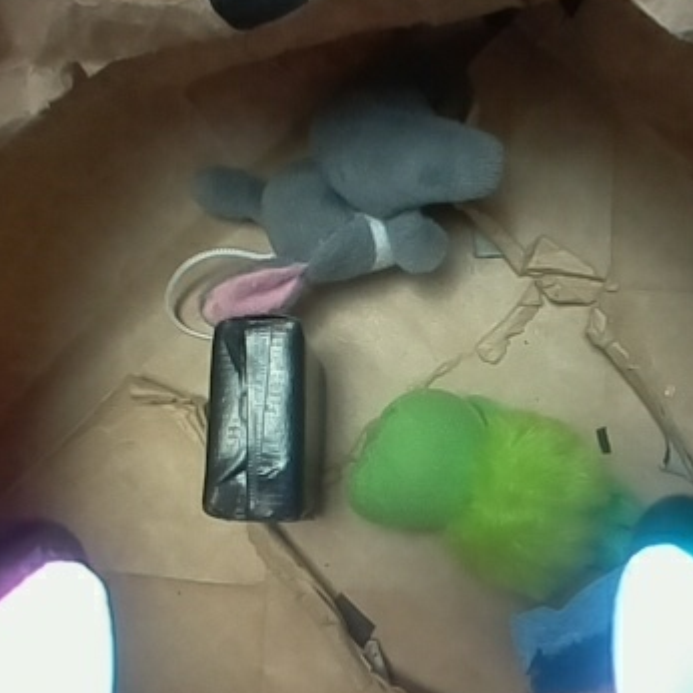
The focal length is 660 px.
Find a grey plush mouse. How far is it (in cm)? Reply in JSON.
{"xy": [341, 217], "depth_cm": 16.8}
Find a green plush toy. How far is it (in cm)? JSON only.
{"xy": [523, 501], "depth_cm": 15.2}
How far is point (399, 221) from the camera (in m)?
0.165
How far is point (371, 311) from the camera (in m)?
0.196
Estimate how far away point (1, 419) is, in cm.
19.8
